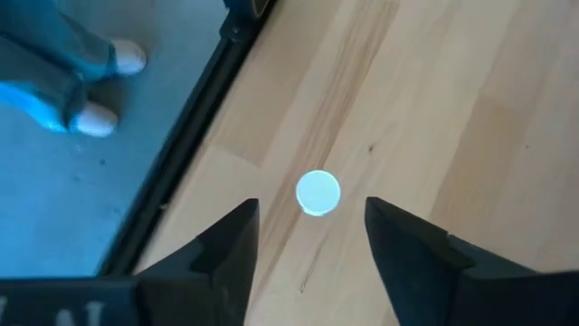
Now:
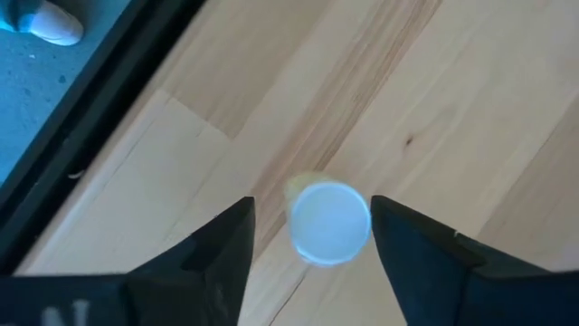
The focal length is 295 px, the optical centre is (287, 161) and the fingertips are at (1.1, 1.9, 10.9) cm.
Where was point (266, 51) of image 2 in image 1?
[271, 109]
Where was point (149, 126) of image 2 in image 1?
[207, 168]
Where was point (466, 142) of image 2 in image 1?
[408, 143]
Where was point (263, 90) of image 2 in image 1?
[273, 133]
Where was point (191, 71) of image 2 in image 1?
[228, 130]
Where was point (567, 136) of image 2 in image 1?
[477, 126]
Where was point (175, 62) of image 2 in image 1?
[218, 127]
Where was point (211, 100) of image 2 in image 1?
[242, 145]
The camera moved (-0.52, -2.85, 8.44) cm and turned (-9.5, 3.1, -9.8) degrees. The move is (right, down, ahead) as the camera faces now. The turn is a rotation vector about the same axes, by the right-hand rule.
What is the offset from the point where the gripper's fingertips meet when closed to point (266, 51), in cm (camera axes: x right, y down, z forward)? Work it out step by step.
Same point in image 1: (271, 109)
Lens distortion: small
Corrected for the turn = (271, 109) rotated by (9.5, -3.1, 9.8) degrees = (268, 53)
Parallax in x = 268 - 266 = 2 px, too small to triangulate
Depth by eye: about 14.8 cm
Right of the camera = (x - centre x) * depth / focal length = (266 - 287) * 14.8 / 295 = -1.1 cm
Down from the camera = (y - centre y) * depth / focal length = (51 - 161) * 14.8 / 295 = -5.5 cm
From the fingertips = (right, down, depth) - fingertips = (-1.1, -5.5, 14.8) - (1.1, 1.9, 10.9) = (-2.2, -7.4, 3.9) cm
Between the fingers? no
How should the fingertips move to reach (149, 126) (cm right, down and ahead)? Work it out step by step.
Same point in image 1: (207, 168)
Lens distortion: small
Corrected for the turn = (207, 168) rotated by (9.5, -3.1, 9.8) degrees = (193, 103)
Parallax in x = 193 - 149 = 44 px
Pixels from centre = 193 - 287 = -94 px
Depth = (focal length * move right - pixels from centre * move ahead) / parallax = (295 * (-0.52) - (-94) * 8.44) / 44 = (-153.4 - (-793.36)) / 44 = 639.96 / 44 = 14.5 cm
Right of the camera = (x - centre x) * depth / focal length = (149 - 287) * 14.5 / 295 = -6.8 cm
Down from the camera = (y - centre y) * depth / focal length = (126 - 161) * 14.5 / 295 = -1.7 cm
From the fingertips = (right, down, depth) - fingertips = (-6.8, -1.7, 14.5) - (1.1, 1.9, 10.9) = (-7.9, -3.6, 3.6) cm
Between the fingers? no
